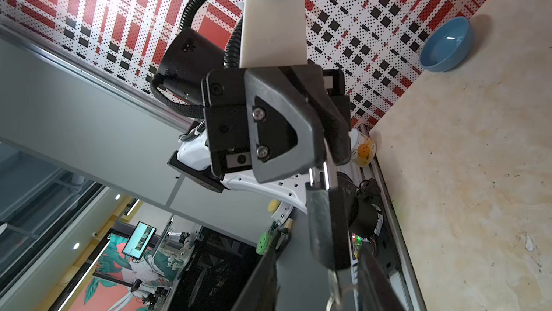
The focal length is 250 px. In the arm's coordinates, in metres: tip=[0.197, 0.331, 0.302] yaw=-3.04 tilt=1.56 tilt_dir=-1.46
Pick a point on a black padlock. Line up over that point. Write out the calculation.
Black padlock: at (328, 226)
Going straight down, the gripper lands at: (317, 269)
Error right in the picture ~ 0.015 m
Error up in the picture ~ 0.006 m
Picture right, in the arm's axes = (cos(yaw), sin(yaw)) = (cos(-3.04), sin(-3.04)) = (-0.995, -0.101)
Picture up, in the arm's axes = (-sin(yaw), cos(yaw)) = (0.101, -0.995)
Move = error right * picture right + error up * picture up = 0.015 * (-0.995, -0.101) + 0.006 * (0.101, -0.995) = (-0.014, -0.007) m
Target = tip + move = (0.197, 0.331) + (-0.014, -0.007) = (0.183, 0.324) m
Length of the move = sqrt((-0.014)**2 + (-0.007)**2) = 0.016 m
Lined up to begin with (within 0.02 m)? 0.016 < 0.02, so yes
